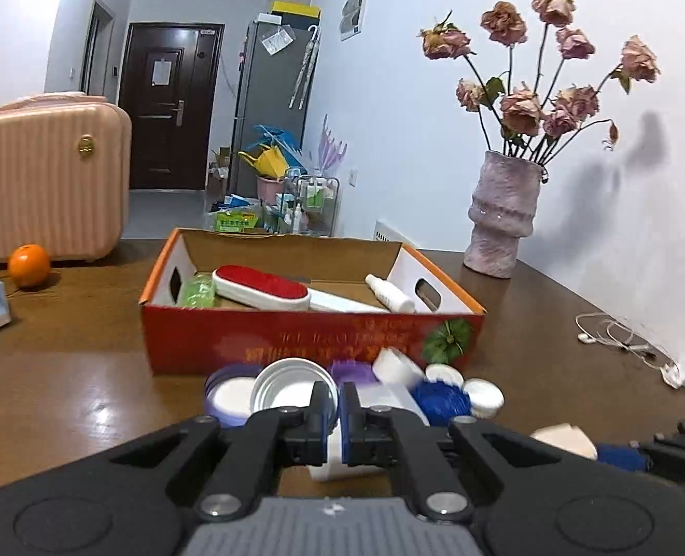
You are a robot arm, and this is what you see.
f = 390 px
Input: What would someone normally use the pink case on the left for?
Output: It is normally used for carrying clothes and belongings when travelling.
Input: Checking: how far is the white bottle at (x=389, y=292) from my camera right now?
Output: 0.501 m
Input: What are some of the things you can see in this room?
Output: There is a table with an open box, a suitcase, an orange fruit, a vase of flowers, some lids and a white cable, with a dark door in the background.
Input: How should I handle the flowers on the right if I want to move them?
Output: Hold the vase steadily with a firm grip and avoid touching the dried blooms, since they look brittle.
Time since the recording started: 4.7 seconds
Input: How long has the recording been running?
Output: 4.7 seconds
